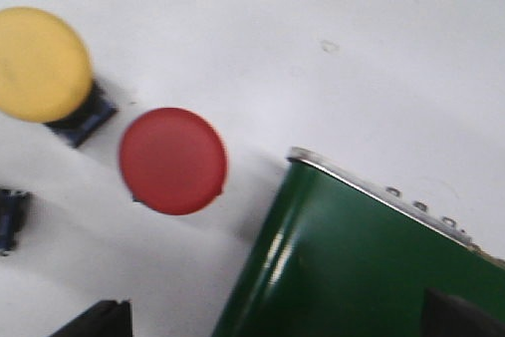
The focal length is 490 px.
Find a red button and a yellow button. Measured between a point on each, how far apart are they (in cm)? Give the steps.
Red button: pixel (172, 159), depth: about 17.6 cm
Yellow button: pixel (31, 67), depth: about 16.5 cm
Gap across the image: about 5.3 cm
Depth gap = 17.6 - 16.5 = 1.1 cm
Distance = sqrt(gap across the image^2 + depth gap^2) = sqrt(5.3^2 + 1.1^2) = 5.4 cm
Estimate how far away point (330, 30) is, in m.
0.265
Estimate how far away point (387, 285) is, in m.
0.200
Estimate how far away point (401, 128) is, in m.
0.275
